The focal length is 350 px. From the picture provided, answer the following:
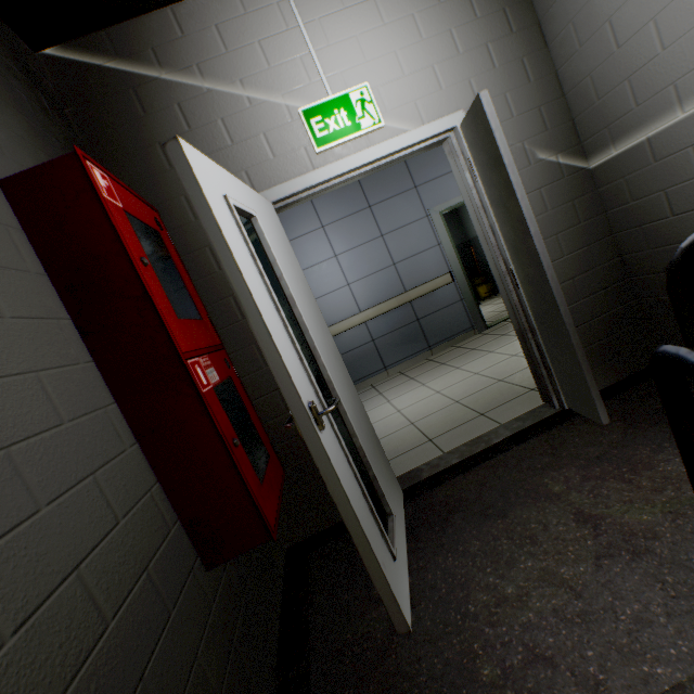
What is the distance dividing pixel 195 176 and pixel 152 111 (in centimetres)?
135

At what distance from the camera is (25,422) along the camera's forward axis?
884 mm

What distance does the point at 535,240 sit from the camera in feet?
6.56

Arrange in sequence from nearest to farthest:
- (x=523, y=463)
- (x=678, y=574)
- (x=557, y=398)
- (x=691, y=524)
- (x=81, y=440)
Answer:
(x=81, y=440), (x=678, y=574), (x=691, y=524), (x=523, y=463), (x=557, y=398)

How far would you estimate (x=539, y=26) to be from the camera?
232 centimetres

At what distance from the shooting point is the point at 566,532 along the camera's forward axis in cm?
155

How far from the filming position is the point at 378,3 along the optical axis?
7.18 feet

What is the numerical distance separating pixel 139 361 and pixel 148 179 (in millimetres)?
1413

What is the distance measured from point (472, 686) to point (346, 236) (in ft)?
17.1

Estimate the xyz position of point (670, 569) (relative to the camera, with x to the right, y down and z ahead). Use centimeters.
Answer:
(115, 79, 123)

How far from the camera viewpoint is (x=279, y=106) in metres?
2.16

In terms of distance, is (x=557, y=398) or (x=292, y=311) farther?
(x=557, y=398)

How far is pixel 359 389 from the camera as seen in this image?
5.63 metres

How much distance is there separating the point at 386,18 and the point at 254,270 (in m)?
2.05

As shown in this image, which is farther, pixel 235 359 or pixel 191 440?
pixel 235 359

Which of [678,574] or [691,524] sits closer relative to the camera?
[678,574]

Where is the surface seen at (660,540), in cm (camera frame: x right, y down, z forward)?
(121, 75, 134)

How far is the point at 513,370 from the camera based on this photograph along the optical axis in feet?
11.9

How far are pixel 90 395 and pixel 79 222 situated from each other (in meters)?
0.61

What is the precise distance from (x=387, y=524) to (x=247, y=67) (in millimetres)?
2762

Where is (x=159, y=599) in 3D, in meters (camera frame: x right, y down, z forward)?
(-0.57, 0.77, 1.06)

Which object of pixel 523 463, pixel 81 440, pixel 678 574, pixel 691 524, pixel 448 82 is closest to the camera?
pixel 81 440

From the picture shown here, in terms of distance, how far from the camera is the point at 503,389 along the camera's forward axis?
327cm
